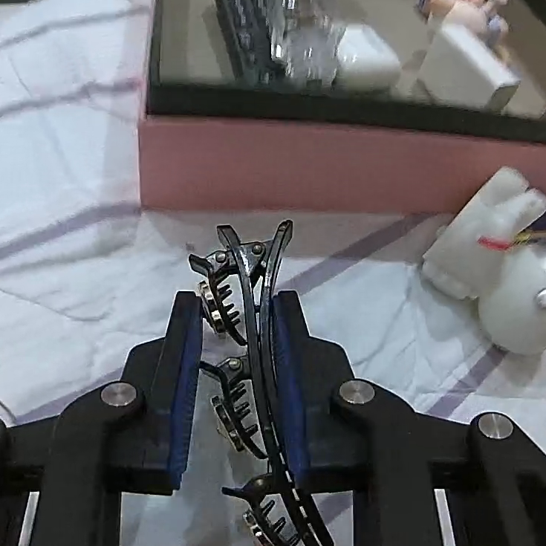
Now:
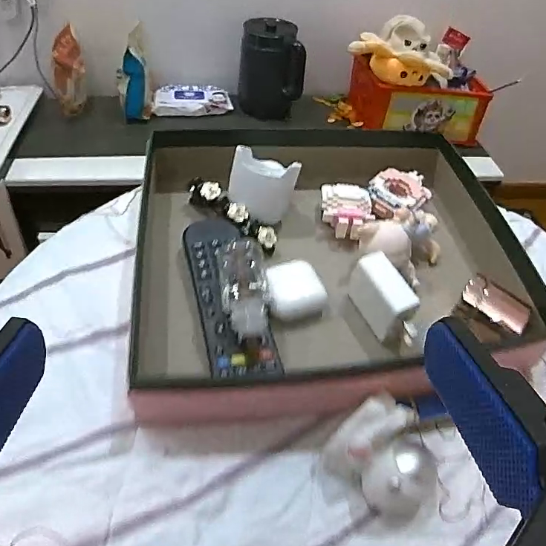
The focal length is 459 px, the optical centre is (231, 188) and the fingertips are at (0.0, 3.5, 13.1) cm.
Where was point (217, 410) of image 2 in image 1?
[271, 172]
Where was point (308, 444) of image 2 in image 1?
[398, 253]
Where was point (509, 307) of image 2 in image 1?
out of view
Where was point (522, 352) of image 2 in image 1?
out of view
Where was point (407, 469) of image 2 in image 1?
out of view
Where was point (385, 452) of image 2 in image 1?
[522, 252]
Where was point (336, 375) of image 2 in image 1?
[441, 122]
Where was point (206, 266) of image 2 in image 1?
[246, 13]
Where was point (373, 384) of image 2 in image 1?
[484, 162]
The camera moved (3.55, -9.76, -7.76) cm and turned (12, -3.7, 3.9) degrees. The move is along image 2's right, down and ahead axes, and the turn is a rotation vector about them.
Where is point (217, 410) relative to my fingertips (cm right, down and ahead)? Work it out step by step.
Same point in image 1: (271, 172)
Lens distortion: too large to triangulate
Depth ~ 23.6 cm
Right of the camera ~ -0.8 cm
Down from the camera ~ 12.5 cm
Offset = (right, down, depth) - fingertips = (-0.8, 12.5, 23.6) - (0.0, 3.5, 13.1) = (-0.8, 9.0, 10.5) cm
Between the fingers? no
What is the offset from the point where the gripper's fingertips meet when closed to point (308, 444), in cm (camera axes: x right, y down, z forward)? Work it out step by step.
Same point in image 1: (398, 253)
Lens distortion: large, but it mostly cancels out here
Without the rotation = (398, 253) rotated by (-12, 3.7, -3.9) degrees = (450, 345)
Parallax in x = 450 - 308 = 142 px
Pixels from centre = 450 - 231 = 219 px
Depth = (focal length * move right - pixels from centre * move ahead) / parallax = (459 * 3.55 - 219 * (-7.76)) / 142 = (1629.45 - (-1699.44)) / 142 = 3328.89 / 142 = 23.4 cm
Right of the camera ~ 4.5 cm
Down from the camera ~ 14.9 cm
Offset = (right, down, depth) - fingertips = (4.5, 14.9, 23.4) - (0.0, 3.5, 13.1) = (4.5, 11.4, 10.3) cm
Between the fingers? no
